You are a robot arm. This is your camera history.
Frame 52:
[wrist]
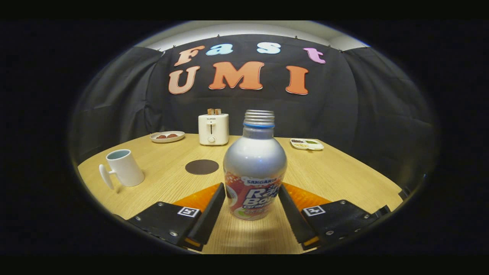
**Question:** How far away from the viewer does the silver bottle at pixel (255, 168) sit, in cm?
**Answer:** 10.4 centimetres.

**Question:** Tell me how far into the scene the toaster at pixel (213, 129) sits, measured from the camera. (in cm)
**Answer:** 59.4 centimetres.

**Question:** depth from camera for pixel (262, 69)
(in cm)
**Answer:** 74.7 centimetres.

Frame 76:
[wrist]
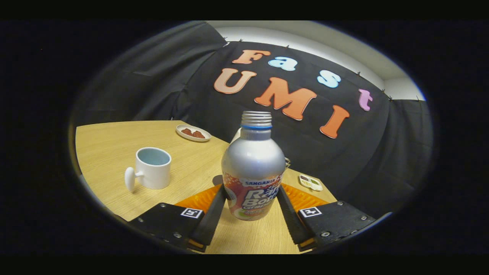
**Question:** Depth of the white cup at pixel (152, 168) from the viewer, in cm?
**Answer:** 15.9 centimetres.

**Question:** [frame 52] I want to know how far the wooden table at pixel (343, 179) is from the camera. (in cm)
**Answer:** 27.1 centimetres.

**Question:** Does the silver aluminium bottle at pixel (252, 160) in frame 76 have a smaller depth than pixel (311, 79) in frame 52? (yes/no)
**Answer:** Yes.

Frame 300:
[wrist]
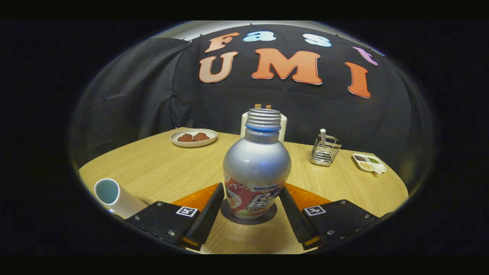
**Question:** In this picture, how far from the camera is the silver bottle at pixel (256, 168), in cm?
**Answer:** 9.6 centimetres.

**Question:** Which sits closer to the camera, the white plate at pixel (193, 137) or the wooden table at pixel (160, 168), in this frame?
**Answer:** The wooden table.

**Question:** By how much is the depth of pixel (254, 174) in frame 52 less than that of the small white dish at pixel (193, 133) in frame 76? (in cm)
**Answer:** 61.5 centimetres.

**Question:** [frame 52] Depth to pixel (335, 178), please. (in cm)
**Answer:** 29.1 centimetres.

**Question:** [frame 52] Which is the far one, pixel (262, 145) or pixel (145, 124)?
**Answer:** Pixel (145, 124).

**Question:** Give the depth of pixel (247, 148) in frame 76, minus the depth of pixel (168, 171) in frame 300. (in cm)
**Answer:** -17.4 centimetres.

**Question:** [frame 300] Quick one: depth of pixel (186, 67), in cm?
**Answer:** 72.4 centimetres.

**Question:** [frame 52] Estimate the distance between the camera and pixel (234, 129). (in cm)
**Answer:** 88.6 centimetres.

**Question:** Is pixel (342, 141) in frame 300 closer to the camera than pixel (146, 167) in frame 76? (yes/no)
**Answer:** No.

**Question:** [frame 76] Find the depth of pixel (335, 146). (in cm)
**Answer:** 74.7 centimetres.

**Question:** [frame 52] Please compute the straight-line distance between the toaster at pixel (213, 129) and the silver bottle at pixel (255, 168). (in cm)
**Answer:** 52.8 centimetres.

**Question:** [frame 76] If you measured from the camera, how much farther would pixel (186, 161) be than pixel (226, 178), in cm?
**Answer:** 30.0 centimetres.

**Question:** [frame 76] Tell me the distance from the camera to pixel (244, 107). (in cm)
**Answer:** 90.1 centimetres.

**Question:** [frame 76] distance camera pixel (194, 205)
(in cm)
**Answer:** 8.9 centimetres.

